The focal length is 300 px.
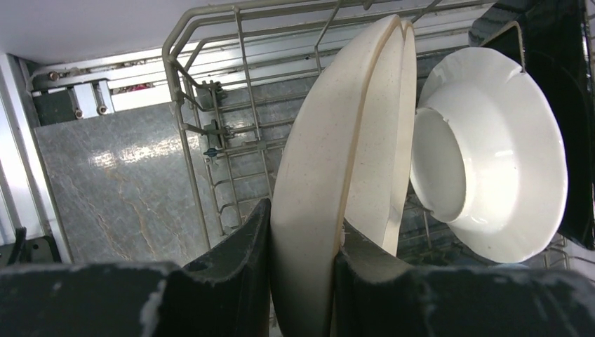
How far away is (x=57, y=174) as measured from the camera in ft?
1.21

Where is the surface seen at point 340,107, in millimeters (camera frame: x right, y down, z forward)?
(12, -20, 97)

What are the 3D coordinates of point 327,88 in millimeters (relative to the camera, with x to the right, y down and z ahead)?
(9, -28, 104)

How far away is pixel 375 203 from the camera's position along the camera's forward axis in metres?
0.20

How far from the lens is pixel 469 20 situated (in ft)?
1.45

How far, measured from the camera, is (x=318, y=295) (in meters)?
0.09

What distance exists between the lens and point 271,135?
15.91 inches

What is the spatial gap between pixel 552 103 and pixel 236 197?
1.108 feet

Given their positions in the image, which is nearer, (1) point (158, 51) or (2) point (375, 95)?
(2) point (375, 95)

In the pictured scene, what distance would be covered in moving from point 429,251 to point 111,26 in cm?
50.1

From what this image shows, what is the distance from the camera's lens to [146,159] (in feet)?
1.26

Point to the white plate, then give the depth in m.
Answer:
(505,154), 0.231 m

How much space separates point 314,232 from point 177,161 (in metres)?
0.34

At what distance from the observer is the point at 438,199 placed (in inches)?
12.01

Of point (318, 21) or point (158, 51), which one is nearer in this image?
point (318, 21)

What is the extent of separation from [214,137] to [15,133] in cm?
23.1

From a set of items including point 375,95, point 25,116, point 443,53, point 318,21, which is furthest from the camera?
point 443,53

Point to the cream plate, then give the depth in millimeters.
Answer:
(323,175), 93 millimeters

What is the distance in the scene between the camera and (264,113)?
40.1 cm
